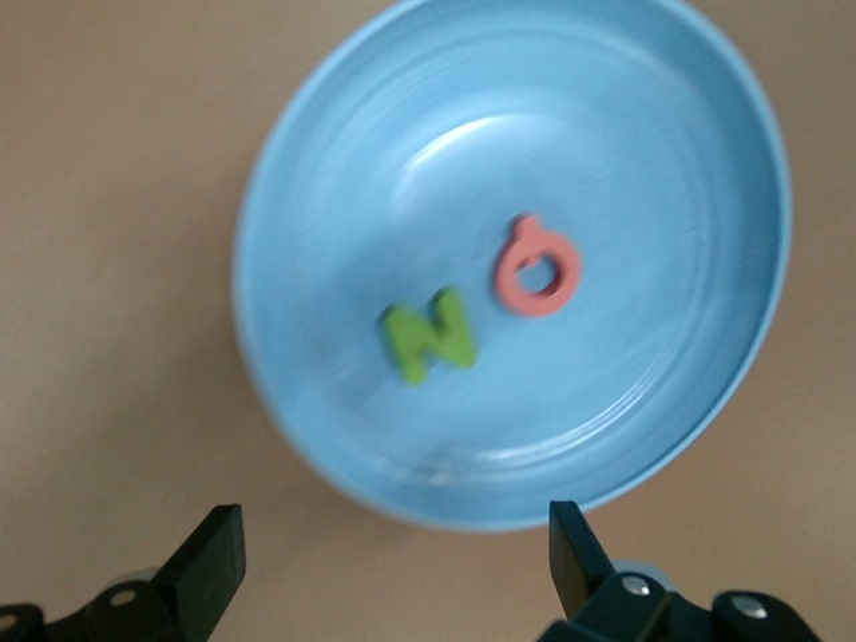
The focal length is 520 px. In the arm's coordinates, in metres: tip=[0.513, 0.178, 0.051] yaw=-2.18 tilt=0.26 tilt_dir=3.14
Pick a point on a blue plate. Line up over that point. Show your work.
Blue plate: pixel (335, 202)
Going straight down, the gripper lands at: (385, 438)
Gap right in the picture: about -0.015 m
Gap up in the picture: about 0.091 m
Picture right, in the arm's axes = (cos(yaw), sin(yaw)) = (cos(-2.18), sin(-2.18)) = (-0.572, -0.820)
Picture up, in the arm's axes = (-sin(yaw), cos(yaw)) = (0.820, -0.572)
Move = gap right * picture right + gap up * picture up = -0.015 * (-0.572, -0.820) + 0.091 * (0.820, -0.572) = (0.083, -0.040) m
Target = tip + move = (0.513, 0.178) + (0.083, -0.040) = (0.596, 0.138) m
Length of the move = sqrt(0.083^2 + (-0.040)^2) = 0.092 m
Lined up before the move (within 0.02 m)? 0.092 >= 0.02, so no
